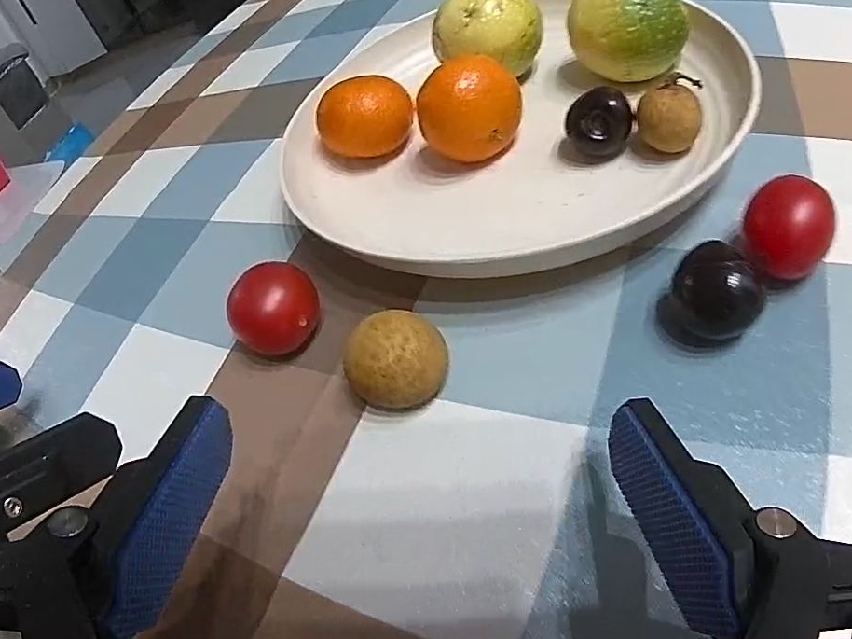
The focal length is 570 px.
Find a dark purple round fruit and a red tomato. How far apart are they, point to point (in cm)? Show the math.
Dark purple round fruit: pixel (601, 120), depth ≈ 19.0 cm
Red tomato: pixel (275, 302), depth ≈ 17.9 cm
Difference in the image plane ≈ 12.6 cm
Depth difference = 19.0 − 17.9 = 1.1 cm
Total distance = √(difference in the image plane² + depth difference²) = √(12.6² + 1.1²) = 12.6 cm
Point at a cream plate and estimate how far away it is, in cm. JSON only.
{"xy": [533, 209], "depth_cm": 19.9}
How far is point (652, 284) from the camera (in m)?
0.165
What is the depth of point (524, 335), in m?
0.169
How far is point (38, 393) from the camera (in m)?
0.228
